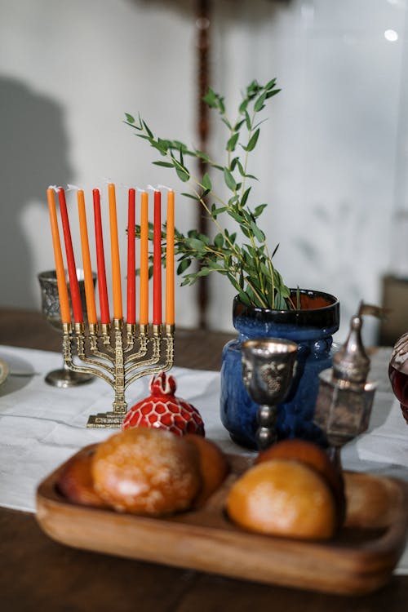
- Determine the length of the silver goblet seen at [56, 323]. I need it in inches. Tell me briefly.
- Roughly 4.5 inches at its longest.
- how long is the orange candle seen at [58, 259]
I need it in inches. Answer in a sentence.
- It comes to about 4.5 inches.
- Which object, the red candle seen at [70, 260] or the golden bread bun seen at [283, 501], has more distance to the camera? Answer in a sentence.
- I'd go with the red candle.
